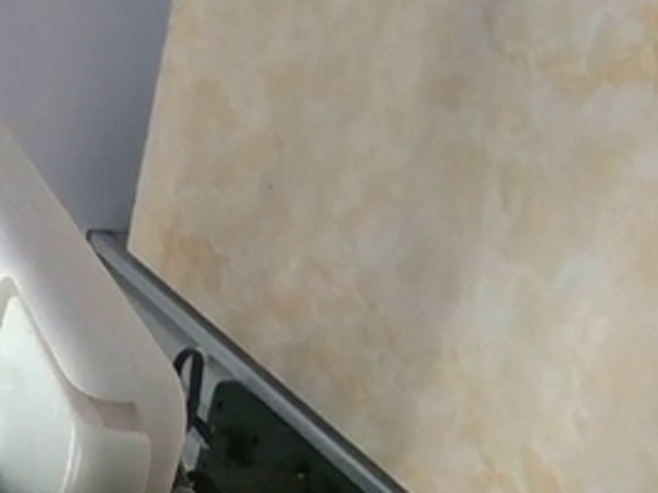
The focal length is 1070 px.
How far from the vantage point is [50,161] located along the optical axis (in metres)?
0.72

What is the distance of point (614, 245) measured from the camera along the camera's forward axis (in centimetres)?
41.4

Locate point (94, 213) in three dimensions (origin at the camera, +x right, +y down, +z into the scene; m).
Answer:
(-0.168, -0.025, 0.759)

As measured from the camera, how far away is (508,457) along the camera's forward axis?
1.466ft

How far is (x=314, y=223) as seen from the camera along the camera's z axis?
0.55 meters

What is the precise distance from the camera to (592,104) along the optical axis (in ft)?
1.40

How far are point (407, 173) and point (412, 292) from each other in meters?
0.05

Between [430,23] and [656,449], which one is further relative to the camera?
[430,23]

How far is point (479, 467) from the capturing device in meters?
0.46

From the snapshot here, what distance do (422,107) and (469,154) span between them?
0.04 metres

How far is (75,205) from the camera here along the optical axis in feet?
2.46

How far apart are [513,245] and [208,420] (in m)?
0.23

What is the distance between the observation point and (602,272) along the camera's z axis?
41.7 cm

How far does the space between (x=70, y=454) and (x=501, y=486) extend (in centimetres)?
35.1

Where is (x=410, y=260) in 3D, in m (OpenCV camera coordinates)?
(0.034, 0.007, 0.499)

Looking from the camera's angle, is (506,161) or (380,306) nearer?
(506,161)

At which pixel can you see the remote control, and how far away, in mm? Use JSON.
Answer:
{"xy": [11, 380], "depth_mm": 137}

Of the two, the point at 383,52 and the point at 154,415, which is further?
the point at 383,52
